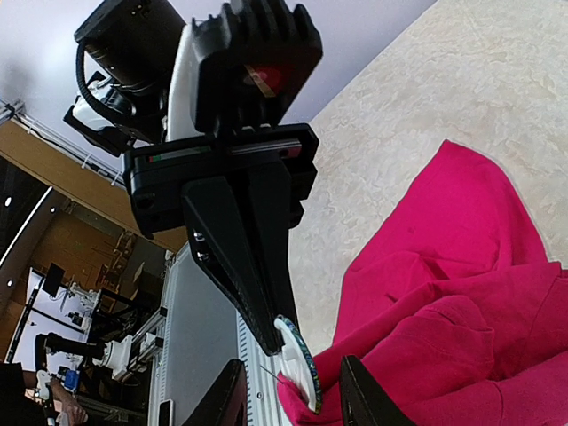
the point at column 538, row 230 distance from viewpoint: 0.23 m.
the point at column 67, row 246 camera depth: 4.26 m.
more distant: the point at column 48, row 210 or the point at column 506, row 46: The point at column 48, row 210.
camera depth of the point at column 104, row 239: 4.89 m.
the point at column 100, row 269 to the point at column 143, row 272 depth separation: 0.98 m.
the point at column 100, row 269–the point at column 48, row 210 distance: 1.44 m.
